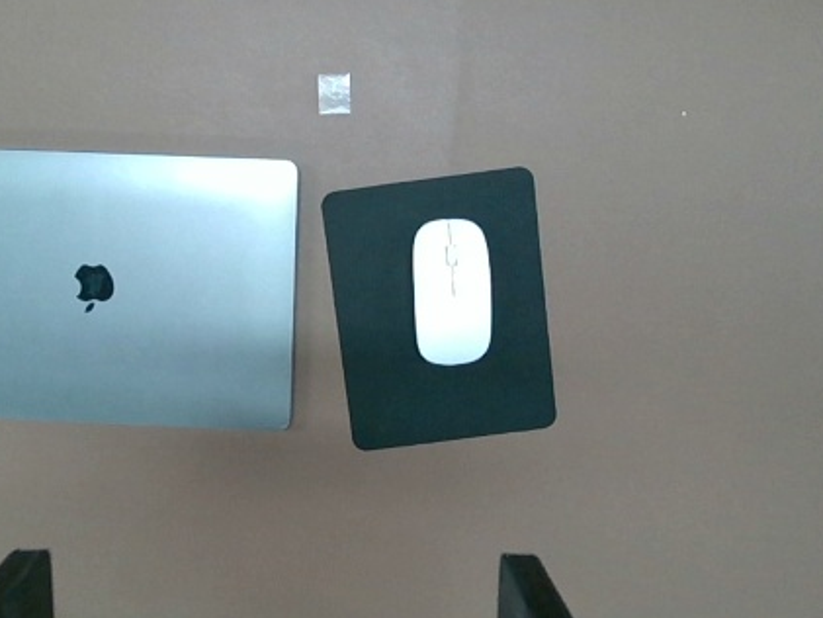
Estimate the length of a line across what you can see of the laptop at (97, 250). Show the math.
Actual span ≈ 20.9 cm
Endpoints: (91, 421), (101, 153)
Apparent span = √((101 - 91)² + (421 - 153)²) = 268 px
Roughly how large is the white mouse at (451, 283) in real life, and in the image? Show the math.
Actual span ≈ 11.3 cm
Endpoints: (448, 219), (455, 363)
Apparent span = √((455 - 448)² + (363 - 219)²) = 144 px
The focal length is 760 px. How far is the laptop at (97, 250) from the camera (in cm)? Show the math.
Depth = focal length × actual span / apparent span = 760 × 20.9 / 268 = 59.3 cm
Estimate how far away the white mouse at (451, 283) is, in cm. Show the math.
Depth = focal length × actual span / apparent span = 760 × 11.3 / 144 = 59.6 cm
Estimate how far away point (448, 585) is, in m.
0.621
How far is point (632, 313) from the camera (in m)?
0.591
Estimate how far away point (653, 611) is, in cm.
62.1
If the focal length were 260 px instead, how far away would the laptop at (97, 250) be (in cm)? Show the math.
Depth = focal length × actual span / apparent span = 260 × 20.9 / 268 = 20.3 cm
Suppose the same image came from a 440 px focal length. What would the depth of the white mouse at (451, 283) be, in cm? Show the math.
Depth = focal length × actual span / apparent span = 440 × 11.3 / 144 = 34.5 cm
